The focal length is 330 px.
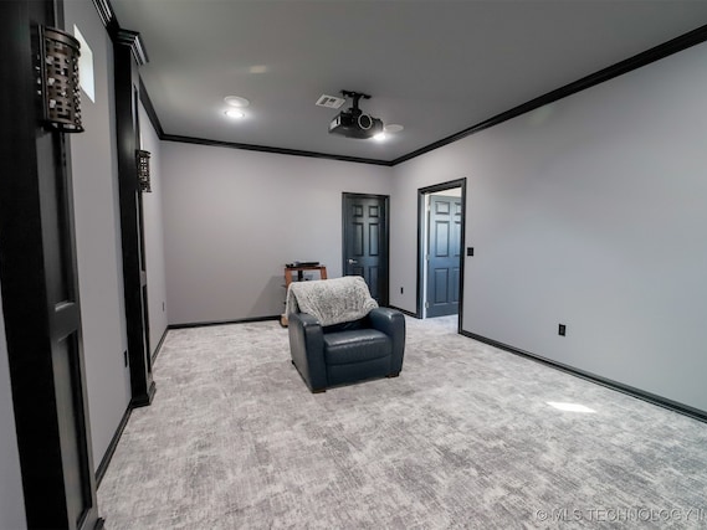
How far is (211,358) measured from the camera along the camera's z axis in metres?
3.50

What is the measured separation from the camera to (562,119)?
9.80ft

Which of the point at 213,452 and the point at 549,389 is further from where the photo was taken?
the point at 549,389

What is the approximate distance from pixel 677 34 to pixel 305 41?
257cm

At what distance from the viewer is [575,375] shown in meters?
2.91

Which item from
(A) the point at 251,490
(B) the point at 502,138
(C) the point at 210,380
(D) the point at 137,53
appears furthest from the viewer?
(B) the point at 502,138

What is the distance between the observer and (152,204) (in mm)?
3580

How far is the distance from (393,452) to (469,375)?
137cm

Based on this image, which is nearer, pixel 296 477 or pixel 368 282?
pixel 296 477

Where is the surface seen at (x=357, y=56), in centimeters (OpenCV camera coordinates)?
(3, -160, 251)

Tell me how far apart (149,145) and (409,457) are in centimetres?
379

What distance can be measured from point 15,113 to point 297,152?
14.2ft

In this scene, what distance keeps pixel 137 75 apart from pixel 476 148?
3478 millimetres

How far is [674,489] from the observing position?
5.17ft

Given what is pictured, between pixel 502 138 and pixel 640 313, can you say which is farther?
pixel 502 138

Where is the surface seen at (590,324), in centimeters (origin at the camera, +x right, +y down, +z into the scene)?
(211, 53, 281)

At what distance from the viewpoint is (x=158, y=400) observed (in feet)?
8.45

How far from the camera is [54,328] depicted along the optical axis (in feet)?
3.34

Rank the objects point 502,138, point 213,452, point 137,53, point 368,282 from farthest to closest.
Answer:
1. point 368,282
2. point 502,138
3. point 137,53
4. point 213,452

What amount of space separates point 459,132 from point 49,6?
399 cm

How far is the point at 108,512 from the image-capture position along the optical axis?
1.52 metres

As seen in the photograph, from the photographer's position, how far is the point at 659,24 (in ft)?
6.75

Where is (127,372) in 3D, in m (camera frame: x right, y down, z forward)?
(-1.60, 0.77, 2.38)
